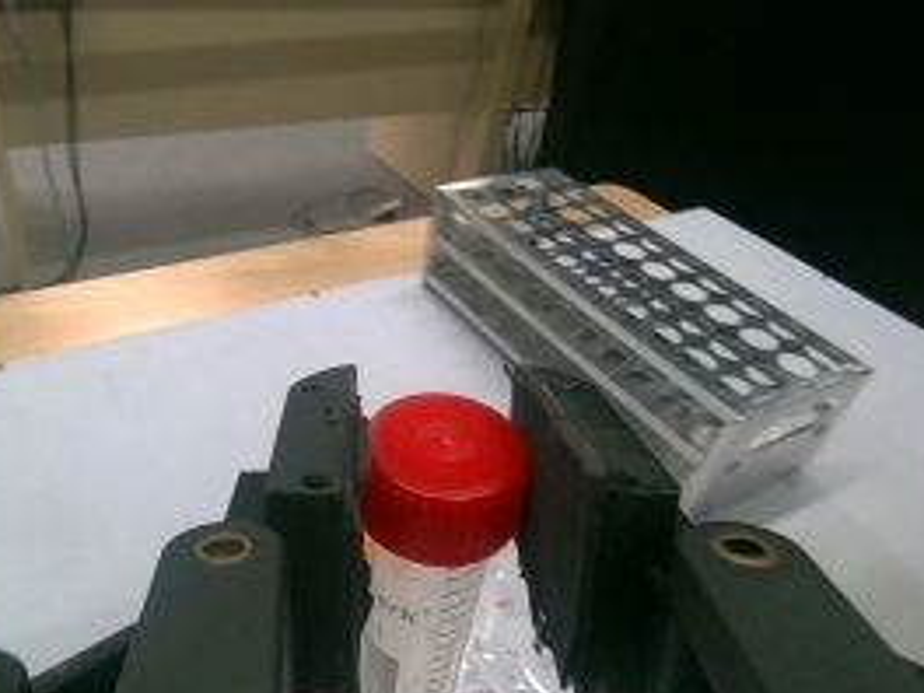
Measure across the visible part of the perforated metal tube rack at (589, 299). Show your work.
True span: about 25.5 cm
Edge pixels: (434, 211), (804, 458)
Span in pixels = sqrt((804 - 434)^2 + (458 - 211)^2) = 445 px
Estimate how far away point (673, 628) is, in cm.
7.4
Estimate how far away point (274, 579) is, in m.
0.07
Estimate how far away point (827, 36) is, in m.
1.08
